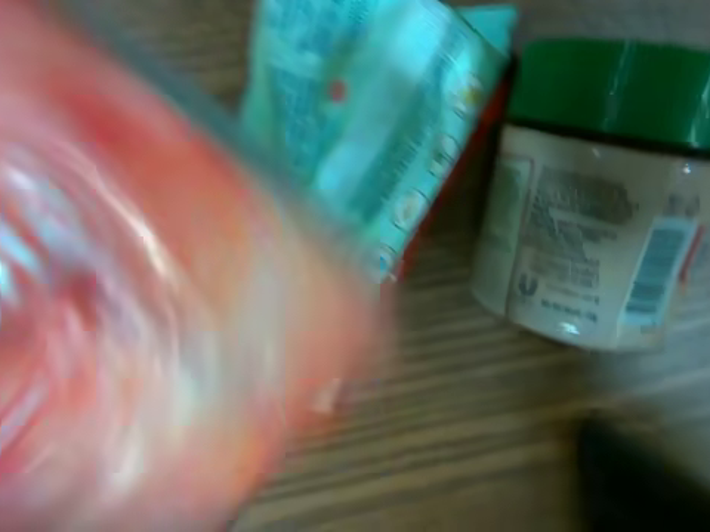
Query: Which way, left or right, would I slide the gripper in a photo edit to move it away from the jar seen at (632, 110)?
Result: left
Query: Seen by the camera, which item is not farther right, the pale teal plastic packet seen at (374, 71) or the jar?
Result: the pale teal plastic packet
